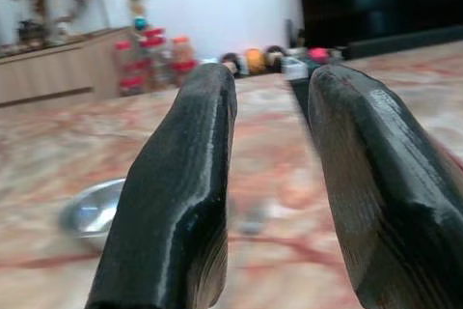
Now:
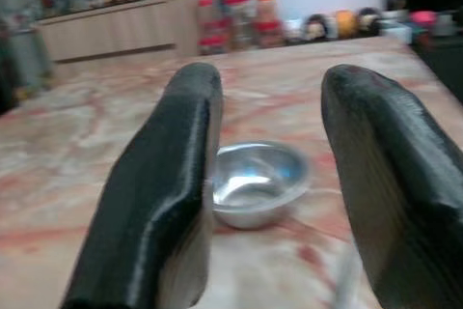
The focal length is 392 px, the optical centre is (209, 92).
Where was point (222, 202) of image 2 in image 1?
[98, 228]
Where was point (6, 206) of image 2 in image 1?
out of view
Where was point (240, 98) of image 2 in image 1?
[138, 137]
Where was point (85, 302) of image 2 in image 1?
on the gripper
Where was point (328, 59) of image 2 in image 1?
hidden
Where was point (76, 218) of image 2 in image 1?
out of view
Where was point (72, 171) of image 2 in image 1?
out of view
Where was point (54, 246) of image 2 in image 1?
out of view
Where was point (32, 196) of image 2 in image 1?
out of view
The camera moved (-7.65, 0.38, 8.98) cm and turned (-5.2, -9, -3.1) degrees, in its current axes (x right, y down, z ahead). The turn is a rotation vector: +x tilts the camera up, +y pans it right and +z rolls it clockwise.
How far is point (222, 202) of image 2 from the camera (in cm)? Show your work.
Match in image 1: (98, 228)
Lens distortion: small
Corrected for the turn = (98, 228) rotated by (5.2, 9, 3.1) degrees = (158, 181)
Shift in x = 158 - 222 = -64 px
Pixels from centre = 158 - 209 = -51 px
Depth = (focal length * move right - pixels from centre * move ahead) / shift = (392 * (-7.65) - (-51) * 8.98) / (-64) = (-2998.8 - (-457.98)) / (-64) = -2540.82 / (-64) = 39.7 cm
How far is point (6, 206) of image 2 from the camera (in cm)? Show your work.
Match in image 1: out of view, so can't triangulate
Estimated depth ~ 47.1 cm
